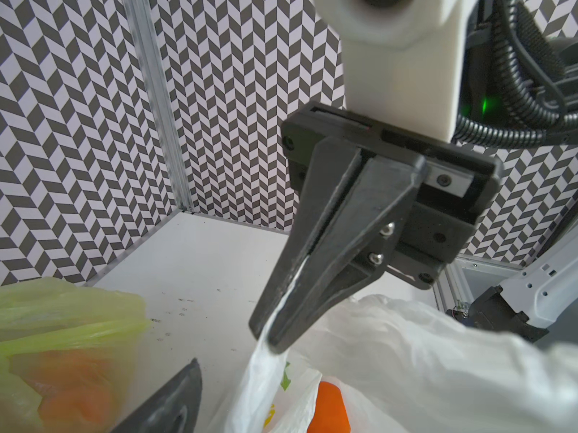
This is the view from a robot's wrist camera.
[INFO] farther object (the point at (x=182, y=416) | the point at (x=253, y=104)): point at (x=253, y=104)
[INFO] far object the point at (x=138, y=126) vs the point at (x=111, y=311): point at (x=138, y=126)
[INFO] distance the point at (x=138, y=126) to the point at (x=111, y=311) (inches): 16
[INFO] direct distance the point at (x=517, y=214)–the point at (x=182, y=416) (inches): 29
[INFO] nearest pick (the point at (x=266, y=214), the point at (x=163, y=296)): point at (x=163, y=296)
